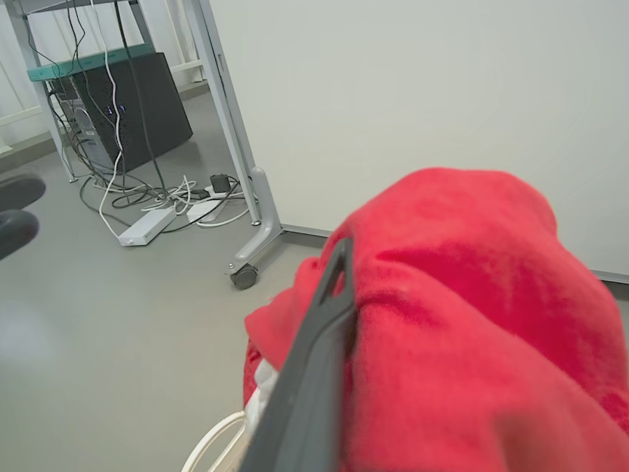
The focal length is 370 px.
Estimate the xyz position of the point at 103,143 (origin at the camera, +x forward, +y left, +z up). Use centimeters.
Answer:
(177.8, 94.4, 41.7)

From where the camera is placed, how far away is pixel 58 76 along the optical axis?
1.619m

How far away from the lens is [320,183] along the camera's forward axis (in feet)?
2.905

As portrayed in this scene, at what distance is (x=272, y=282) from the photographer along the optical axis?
95.6 centimetres

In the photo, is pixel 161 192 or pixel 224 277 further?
pixel 161 192

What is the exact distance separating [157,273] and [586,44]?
1.115m

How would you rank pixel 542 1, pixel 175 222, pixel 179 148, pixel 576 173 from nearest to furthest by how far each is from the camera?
pixel 542 1 → pixel 576 173 → pixel 175 222 → pixel 179 148

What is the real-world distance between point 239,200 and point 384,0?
94.5 cm

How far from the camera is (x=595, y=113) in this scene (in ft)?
1.678

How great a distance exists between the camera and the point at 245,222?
1264 mm

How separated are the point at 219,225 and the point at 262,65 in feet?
2.031

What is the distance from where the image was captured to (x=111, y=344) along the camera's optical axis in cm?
89.3

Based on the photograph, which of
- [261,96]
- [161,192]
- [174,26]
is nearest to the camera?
[261,96]

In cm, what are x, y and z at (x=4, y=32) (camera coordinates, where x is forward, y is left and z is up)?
(230.4, 181.6, 119.7)

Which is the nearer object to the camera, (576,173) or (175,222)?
(576,173)

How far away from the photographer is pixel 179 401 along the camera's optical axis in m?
0.720

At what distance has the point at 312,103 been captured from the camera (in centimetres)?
77.5

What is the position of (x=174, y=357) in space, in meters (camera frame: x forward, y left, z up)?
(0.815, 0.289, -0.254)

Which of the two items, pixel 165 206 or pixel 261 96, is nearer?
pixel 261 96

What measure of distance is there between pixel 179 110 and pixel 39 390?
5.997 feet

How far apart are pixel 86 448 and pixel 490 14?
0.975 metres

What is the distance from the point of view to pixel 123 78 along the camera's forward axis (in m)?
1.837

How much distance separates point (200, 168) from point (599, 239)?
1.644m
